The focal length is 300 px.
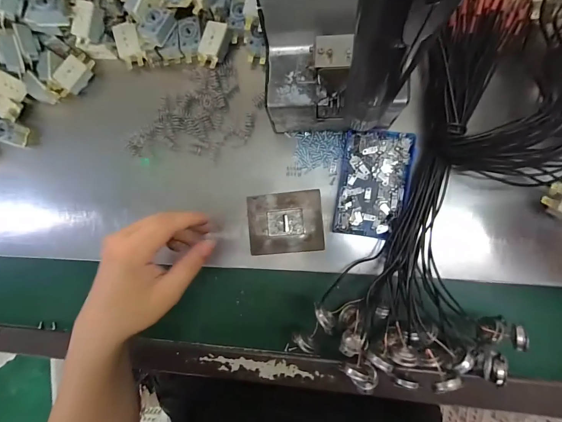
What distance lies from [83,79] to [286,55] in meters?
0.281

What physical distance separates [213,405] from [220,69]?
0.436m

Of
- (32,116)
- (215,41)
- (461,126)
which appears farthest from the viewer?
(32,116)

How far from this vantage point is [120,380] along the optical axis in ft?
0.984

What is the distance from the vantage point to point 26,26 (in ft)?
1.189

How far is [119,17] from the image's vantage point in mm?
365

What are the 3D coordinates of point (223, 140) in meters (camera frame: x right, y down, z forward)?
(-0.069, -0.083, 0.361)

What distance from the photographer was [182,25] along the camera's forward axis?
1.168 ft

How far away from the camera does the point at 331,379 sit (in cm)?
35.1

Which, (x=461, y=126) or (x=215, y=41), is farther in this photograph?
(x=215, y=41)

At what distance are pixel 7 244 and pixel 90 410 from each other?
9.88 inches

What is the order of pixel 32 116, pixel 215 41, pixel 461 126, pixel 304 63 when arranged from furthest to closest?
1. pixel 32 116
2. pixel 215 41
3. pixel 461 126
4. pixel 304 63

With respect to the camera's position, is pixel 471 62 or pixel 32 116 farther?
pixel 32 116

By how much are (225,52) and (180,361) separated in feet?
1.256

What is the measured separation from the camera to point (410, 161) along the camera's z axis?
0.330 meters

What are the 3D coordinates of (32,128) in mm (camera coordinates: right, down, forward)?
(-348, -114, 406)

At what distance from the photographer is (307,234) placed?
31.8 centimetres

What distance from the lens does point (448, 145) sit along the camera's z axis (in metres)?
0.301

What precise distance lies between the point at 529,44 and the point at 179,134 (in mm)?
377

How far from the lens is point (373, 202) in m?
0.335

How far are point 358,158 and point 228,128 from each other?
0.155 meters

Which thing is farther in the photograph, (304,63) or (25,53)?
(25,53)

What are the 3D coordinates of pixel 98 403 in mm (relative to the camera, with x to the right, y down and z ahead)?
(-180, 190, 280)
